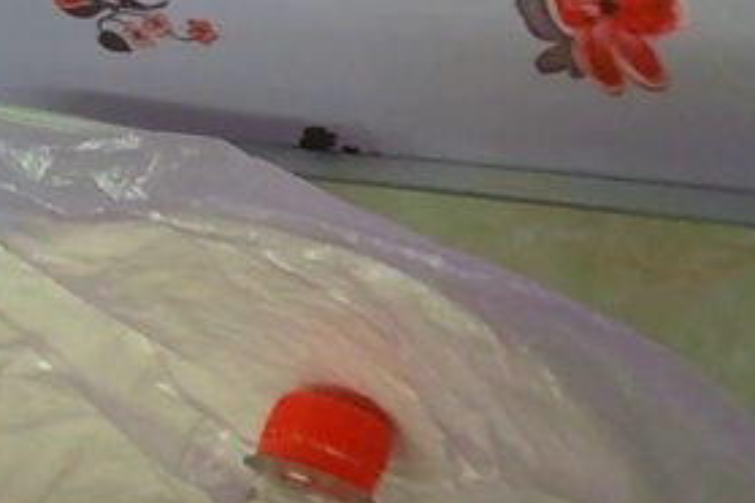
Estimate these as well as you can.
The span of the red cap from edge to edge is 0.020 m.
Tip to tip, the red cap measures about 0.029 m.
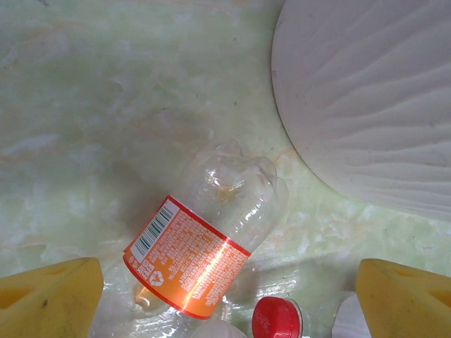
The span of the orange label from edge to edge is 0.052 m.
